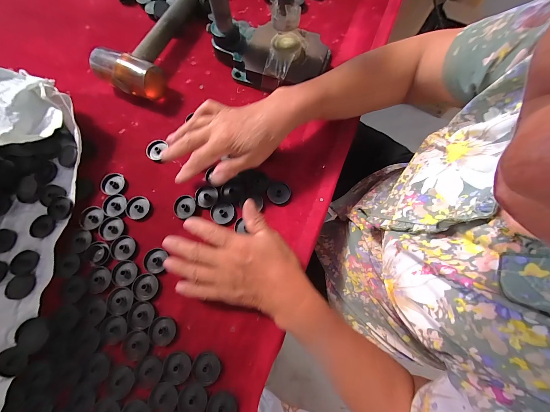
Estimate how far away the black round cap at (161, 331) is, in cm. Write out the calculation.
Edges: (162, 316), (162, 347)
Real span ≈ 3.8 cm
Span in the image = 347 − 316 = 31 px
Focal length ≈ 240 px
Distance from the camera = focal length × real span ÷ span in the image = 240 × 3.8 ÷ 31 = 29.4 cm
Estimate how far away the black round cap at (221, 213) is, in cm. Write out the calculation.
Edges: (210, 213), (235, 213)
Real span ≈ 3.6 cm
Span in the image = 235 − 210 = 25 px
Distance from the camera = focal length × real span ÷ span in the image = 240 × 3.6 ÷ 25 = 34.6 cm
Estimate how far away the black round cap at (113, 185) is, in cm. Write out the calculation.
Edges: (100, 184), (125, 184)
Real span ≈ 3.8 cm
Span in the image = 125 − 100 = 25 px
Distance from the camera = focal length × real span ÷ span in the image = 240 × 3.8 ÷ 25 = 36.5 cm
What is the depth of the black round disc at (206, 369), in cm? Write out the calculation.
Edges: (206, 351), (206, 386)
Real span ≈ 4.2 cm
Span in the image = 386 − 351 = 35 px
Distance from the camera = focal length × real span ÷ span in the image = 240 × 4.2 ÷ 35 = 28.8 cm
